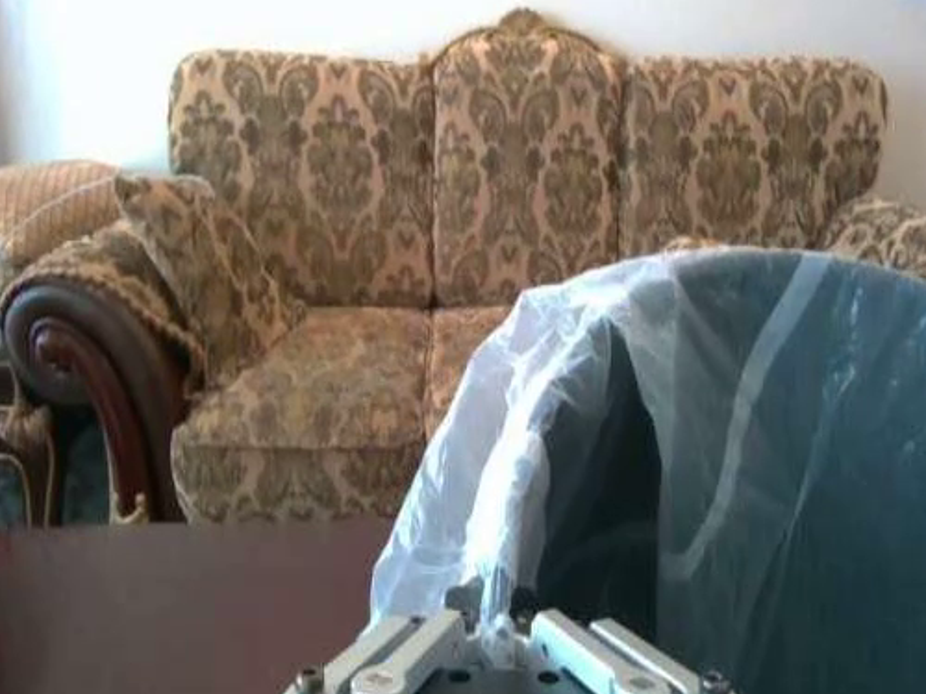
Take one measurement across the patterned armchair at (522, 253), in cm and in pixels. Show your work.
Real span: about 213.0 cm
Edges: (4, 321), (852, 211)
Apparent span = sqrt((852 - 4)^2 + (321 - 211)^2) = 855 px
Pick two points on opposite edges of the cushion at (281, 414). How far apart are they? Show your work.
Real span: about 49.1 cm
Edges: (189, 414), (421, 414)
Apparent span = 421 - 189 = 232 px
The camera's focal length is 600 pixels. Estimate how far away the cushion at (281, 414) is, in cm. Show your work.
Depth = focal length * real span / apparent span = 600 * 49.1 / 232 = 127.0 cm
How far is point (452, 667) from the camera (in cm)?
18.0
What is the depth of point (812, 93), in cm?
168.3
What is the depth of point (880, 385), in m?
0.243
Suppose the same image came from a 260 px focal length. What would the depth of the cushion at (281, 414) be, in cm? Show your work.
Depth = focal length * real span / apparent span = 260 * 49.1 / 232 = 55.0 cm
